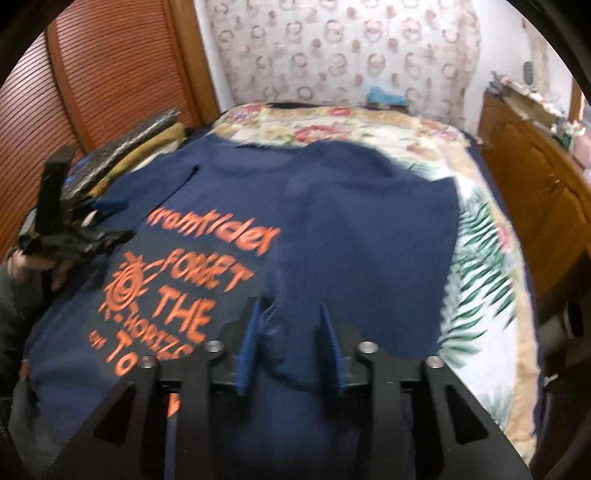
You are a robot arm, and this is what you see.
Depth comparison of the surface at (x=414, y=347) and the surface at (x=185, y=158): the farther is the surface at (x=185, y=158).
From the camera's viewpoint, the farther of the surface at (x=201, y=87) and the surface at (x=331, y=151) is the surface at (x=201, y=87).
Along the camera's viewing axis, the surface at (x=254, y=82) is 170cm out.
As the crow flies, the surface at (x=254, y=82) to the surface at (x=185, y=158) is 193cm.
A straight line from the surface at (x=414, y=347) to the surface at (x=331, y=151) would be 23cm long.
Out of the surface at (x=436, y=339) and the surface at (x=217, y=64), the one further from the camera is the surface at (x=217, y=64).
